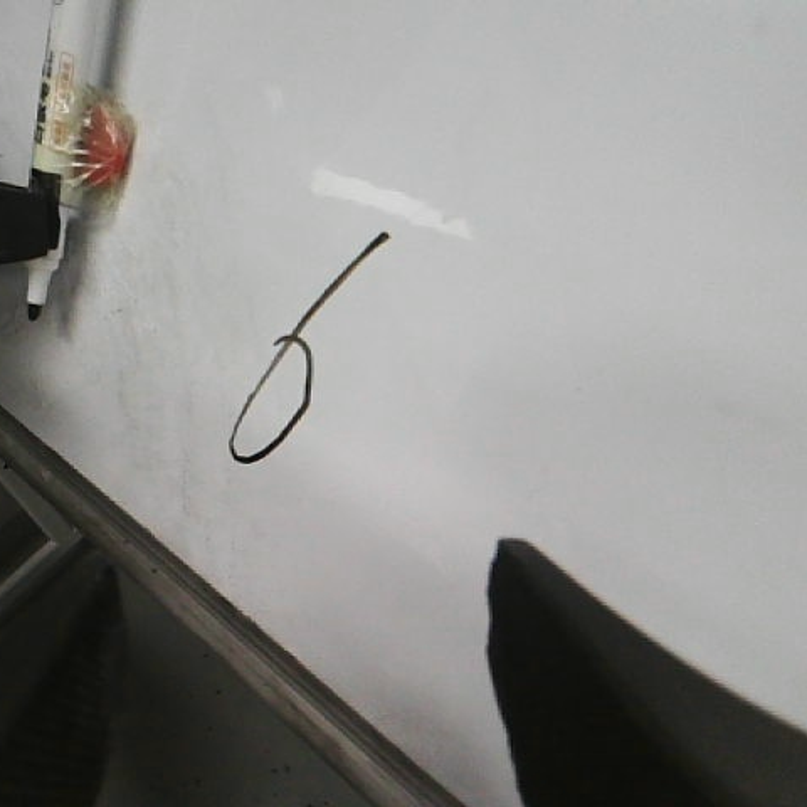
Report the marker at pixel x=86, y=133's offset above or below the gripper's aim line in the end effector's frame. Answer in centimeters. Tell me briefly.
It's 5.1 centimeters up in the gripper's frame.
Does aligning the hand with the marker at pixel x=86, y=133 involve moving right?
Nope.
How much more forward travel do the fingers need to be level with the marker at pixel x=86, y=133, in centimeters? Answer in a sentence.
Measured along the approach axis, the fingertips are short of the marker at pixel x=86, y=133 by 21.6 centimeters.
